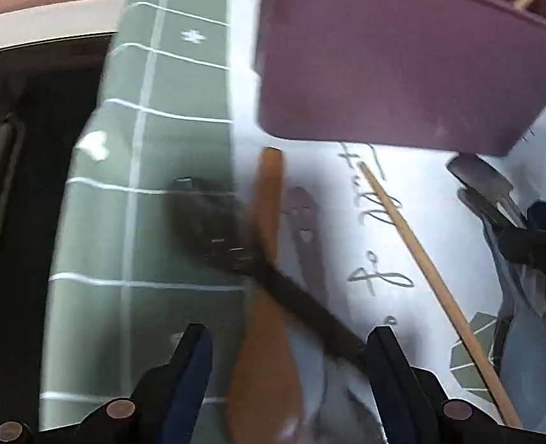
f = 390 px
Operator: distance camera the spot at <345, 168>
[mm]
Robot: 209 millimetres
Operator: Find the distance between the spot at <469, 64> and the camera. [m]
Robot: 0.17 metres
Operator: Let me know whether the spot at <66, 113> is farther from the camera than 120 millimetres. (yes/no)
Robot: yes
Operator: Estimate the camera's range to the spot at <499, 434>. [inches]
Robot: 2 inches
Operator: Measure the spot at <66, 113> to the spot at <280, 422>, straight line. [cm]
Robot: 19 centimetres
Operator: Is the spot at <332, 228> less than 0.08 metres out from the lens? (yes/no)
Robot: no
